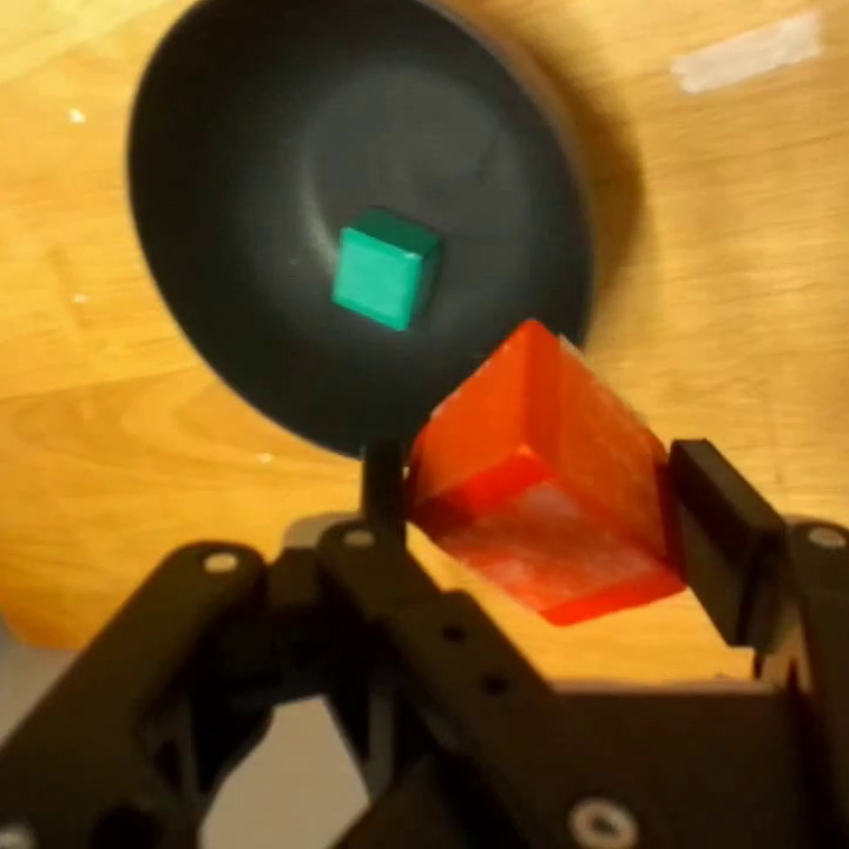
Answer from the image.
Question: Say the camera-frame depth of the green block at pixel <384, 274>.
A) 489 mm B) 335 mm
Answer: B)

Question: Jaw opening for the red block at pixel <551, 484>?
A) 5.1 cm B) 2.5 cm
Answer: A)

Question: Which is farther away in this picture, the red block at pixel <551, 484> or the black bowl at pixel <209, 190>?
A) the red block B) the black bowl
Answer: B)

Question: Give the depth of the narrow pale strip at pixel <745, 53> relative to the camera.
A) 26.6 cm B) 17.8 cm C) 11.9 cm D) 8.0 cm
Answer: A)

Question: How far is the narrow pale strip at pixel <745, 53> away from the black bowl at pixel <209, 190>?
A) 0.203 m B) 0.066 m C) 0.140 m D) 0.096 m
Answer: A)

